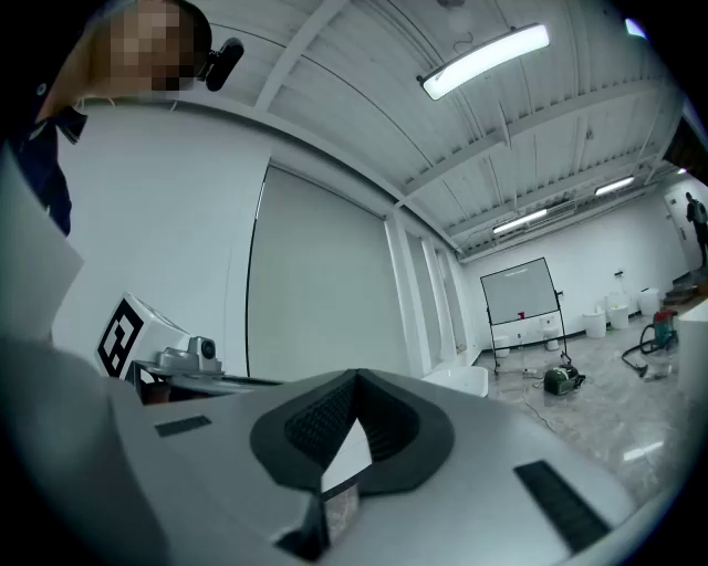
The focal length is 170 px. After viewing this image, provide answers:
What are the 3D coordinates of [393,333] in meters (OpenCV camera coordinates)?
(0.384, 0.533, 1.757)

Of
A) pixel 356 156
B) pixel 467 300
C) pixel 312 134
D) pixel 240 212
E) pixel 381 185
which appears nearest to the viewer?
pixel 240 212

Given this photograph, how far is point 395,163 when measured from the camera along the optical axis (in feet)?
5.85

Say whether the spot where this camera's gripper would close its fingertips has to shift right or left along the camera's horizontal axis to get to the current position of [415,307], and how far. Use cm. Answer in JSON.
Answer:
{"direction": "right", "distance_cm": 67.3}

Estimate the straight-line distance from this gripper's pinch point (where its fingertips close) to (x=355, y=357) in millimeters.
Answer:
1366

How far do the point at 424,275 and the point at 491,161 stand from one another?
2.00 metres

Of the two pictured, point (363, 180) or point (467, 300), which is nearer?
point (363, 180)

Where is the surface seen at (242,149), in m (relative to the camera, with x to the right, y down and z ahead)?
(-0.955, -1.119, 0.996)

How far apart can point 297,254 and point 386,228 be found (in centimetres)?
142.8

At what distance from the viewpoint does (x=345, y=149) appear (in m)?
1.56

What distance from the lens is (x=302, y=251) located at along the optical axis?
4.236 ft

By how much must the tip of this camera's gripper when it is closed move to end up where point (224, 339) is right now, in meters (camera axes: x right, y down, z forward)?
(-0.694, 0.239, 0.608)

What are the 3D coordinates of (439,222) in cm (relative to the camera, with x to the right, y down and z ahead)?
(166.1, -125.5, 308.7)

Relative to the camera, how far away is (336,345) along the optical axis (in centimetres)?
126.8

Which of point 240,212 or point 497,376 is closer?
point 240,212

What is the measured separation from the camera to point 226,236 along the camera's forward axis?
838 millimetres

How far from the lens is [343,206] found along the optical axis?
1.79m

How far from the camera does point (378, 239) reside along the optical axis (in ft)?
6.78

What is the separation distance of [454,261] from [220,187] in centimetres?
436.0

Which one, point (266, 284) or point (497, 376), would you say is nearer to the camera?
point (266, 284)

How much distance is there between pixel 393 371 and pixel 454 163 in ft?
8.24

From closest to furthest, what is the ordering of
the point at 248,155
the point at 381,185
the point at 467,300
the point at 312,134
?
1. the point at 248,155
2. the point at 312,134
3. the point at 381,185
4. the point at 467,300

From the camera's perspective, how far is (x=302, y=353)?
3.518 feet

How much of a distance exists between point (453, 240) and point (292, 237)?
3.57 m

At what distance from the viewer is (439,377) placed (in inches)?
62.01

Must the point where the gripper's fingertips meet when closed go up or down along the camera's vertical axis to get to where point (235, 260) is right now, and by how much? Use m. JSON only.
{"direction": "up", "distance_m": 0.195}

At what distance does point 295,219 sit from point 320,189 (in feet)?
1.82
